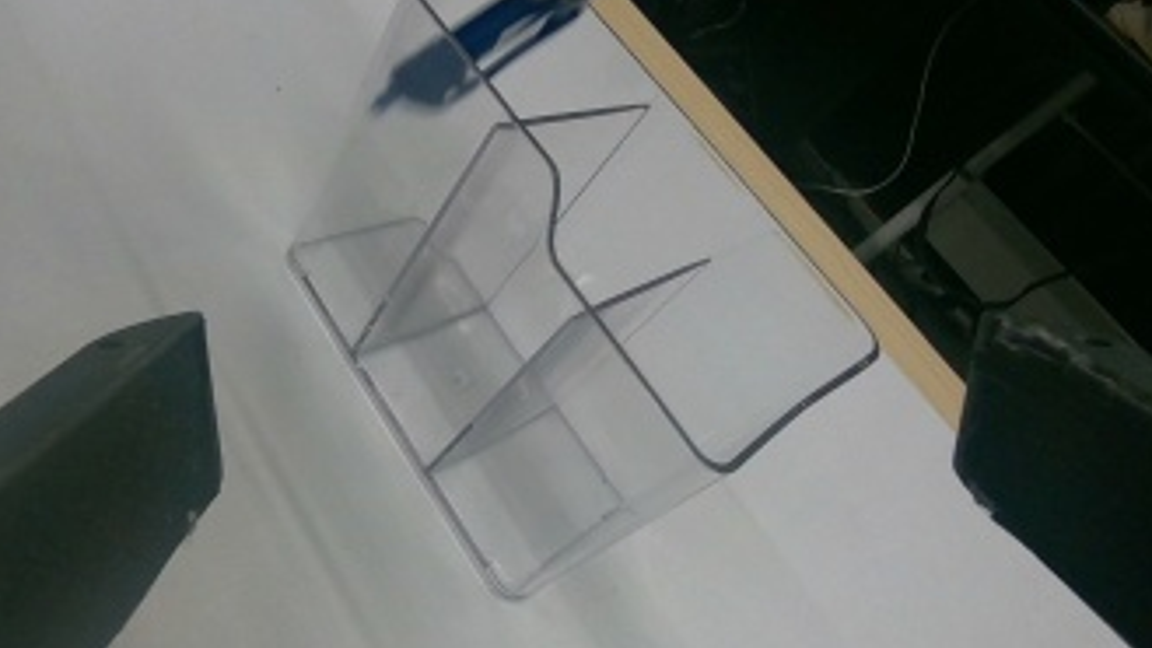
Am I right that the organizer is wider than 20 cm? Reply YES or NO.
NO

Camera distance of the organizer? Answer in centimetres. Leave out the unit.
16

